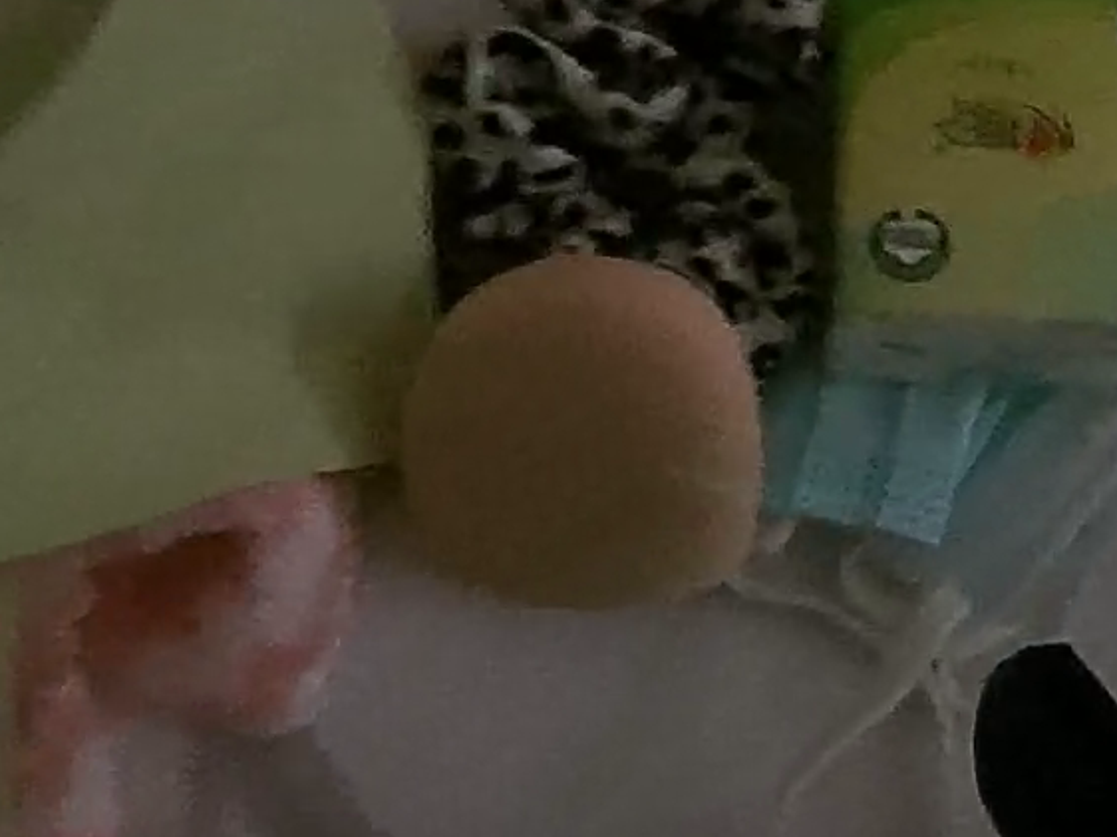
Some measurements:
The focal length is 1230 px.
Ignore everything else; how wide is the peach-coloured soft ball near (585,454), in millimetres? Around 50 millimetres, I'd say.
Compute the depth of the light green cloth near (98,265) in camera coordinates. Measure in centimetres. I'd estimate 15.8 centimetres.
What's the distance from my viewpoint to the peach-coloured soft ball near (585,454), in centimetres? The peach-coloured soft ball near (585,454) sits about 16.6 centimetres away.
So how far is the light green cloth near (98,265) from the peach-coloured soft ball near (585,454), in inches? It's about 2.8 inches.
